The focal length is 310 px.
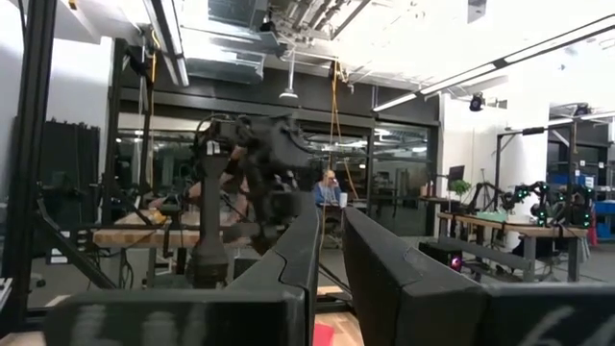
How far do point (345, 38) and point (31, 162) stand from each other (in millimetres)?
4129

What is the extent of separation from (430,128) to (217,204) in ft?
18.892

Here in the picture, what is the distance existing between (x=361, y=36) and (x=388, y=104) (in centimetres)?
165.7

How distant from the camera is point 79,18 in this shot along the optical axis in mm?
3490

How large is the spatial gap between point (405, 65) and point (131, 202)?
13.999 feet

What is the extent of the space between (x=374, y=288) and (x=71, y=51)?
4.718 meters

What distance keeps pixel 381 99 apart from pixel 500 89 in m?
2.053

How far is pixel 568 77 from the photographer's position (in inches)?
175.20

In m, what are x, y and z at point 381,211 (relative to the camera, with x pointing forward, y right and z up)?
(5.539, 1.317, -0.732)

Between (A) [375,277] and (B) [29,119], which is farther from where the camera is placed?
(B) [29,119]

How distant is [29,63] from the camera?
0.608 metres

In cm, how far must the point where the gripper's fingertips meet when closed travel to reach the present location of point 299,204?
36.6

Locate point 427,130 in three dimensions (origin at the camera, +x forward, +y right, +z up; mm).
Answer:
(5823, 2245, 745)

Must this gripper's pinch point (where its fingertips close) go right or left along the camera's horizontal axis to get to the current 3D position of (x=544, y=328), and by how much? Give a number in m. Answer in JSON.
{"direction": "right", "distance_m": 0.018}

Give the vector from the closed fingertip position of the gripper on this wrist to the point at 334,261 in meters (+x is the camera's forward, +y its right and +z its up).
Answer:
(3.994, 0.364, -1.176)

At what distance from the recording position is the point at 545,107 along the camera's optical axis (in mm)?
4701

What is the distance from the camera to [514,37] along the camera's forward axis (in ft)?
12.494

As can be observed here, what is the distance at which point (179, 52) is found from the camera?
3849mm

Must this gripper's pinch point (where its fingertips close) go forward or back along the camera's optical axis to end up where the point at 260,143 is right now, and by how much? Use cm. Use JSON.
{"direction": "forward", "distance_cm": 38.3}

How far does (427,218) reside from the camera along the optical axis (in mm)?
5699

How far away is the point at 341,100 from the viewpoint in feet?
17.970

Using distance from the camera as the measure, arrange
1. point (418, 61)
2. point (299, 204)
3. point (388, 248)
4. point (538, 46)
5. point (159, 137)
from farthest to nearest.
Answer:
point (159, 137) → point (418, 61) → point (538, 46) → point (299, 204) → point (388, 248)

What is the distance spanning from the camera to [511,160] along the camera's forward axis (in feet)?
13.202

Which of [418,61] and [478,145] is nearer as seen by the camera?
[418,61]

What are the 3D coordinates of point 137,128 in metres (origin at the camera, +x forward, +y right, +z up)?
(4.733, -2.549, 0.636)

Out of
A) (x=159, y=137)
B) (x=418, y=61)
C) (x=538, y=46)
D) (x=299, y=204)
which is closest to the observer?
(x=299, y=204)

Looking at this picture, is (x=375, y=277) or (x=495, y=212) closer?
(x=375, y=277)
